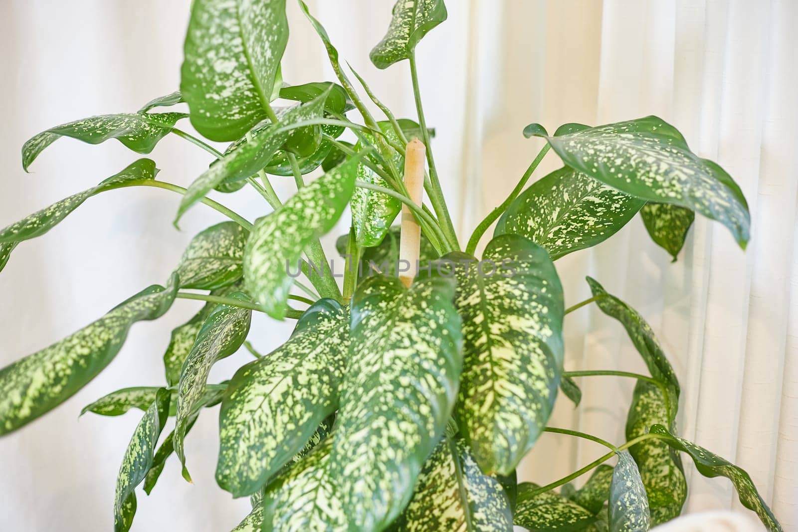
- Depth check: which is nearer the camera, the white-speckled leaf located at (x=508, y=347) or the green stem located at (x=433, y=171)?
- I'd say the white-speckled leaf.
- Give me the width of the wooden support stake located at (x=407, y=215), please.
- I'd estimate 21 millimeters.
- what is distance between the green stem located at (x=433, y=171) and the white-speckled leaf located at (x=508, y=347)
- Approximately 338 millimeters.
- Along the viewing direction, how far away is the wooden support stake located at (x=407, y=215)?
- 818 millimeters.
